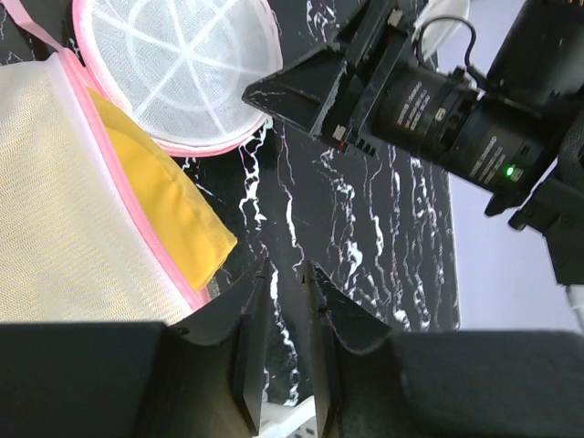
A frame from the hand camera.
- Estimate how far from the lens point 381,218 is. Give it in meters. Roughly is fine. Number only.
= 0.47
- Could you tell me how far apart point 368,151 and point 411,110 really are? Give it in meters. Roughly is fine. Number only.
= 0.06
- Am I right that point 368,151 is closer to the camera than point 532,402, or not?
= no
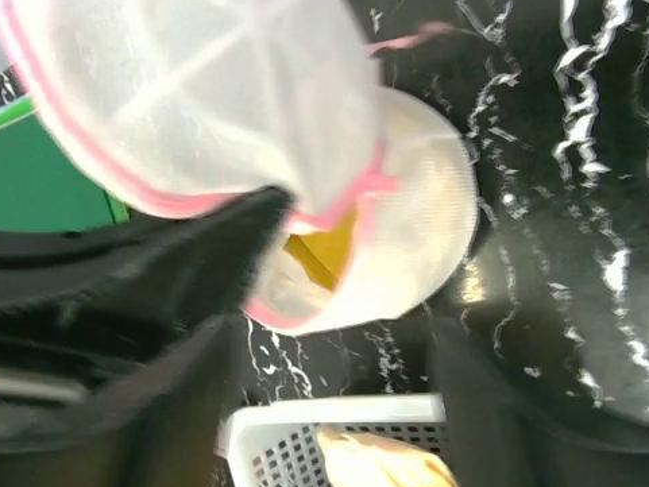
- Estimate how far from the lens point 74,395 is. Give it in meters. Roughly is fine. Number only.
= 0.18
- Could you tell me how far apart point 609,314 and point 251,449 really are? Give it in meters. Roughly is fine. Number only.
= 0.29
- Am I right that point 609,314 is closer to the camera than point 23,367, or not?
= no
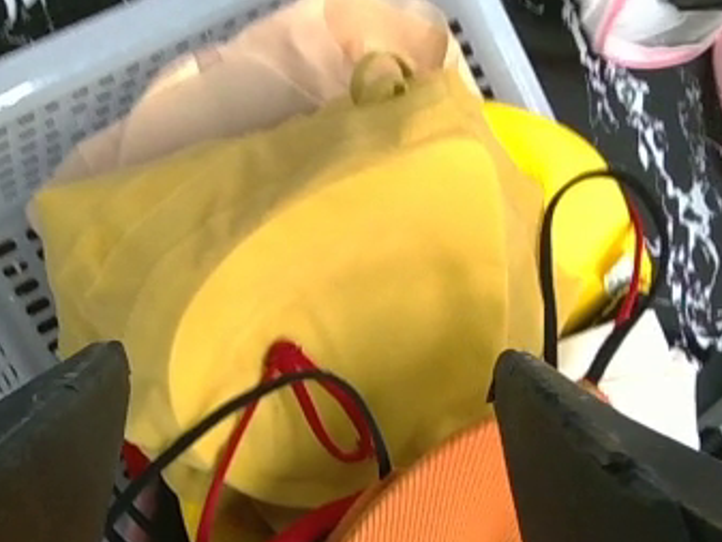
- Estimate how far from the lens point 654,530 is. Give it in meters. Roughly is fine. Number only.
= 0.08
- Could you tell me how far apart point 613,525 and point 416,28 really are? Give it in meters. Roughly is fine. Number only.
= 0.24
- Am I right that point 564,292 is closer to the camera than point 95,219, or not?
= no
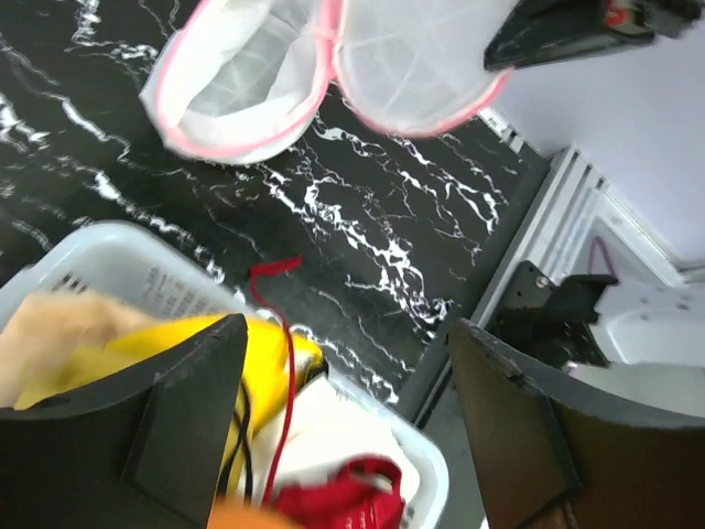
- Estimate how far from the lens point 128,97 is. Give it in meters. Roughly is fine. Number only.
= 0.41
- Could you tell me how far apart point 586,460 and point 224,237 really are? Give it in meters. Roughly is fine. Number only.
= 0.40
- Am I right that point 366,284 is closer to the camera than point 671,148, or not?
= yes
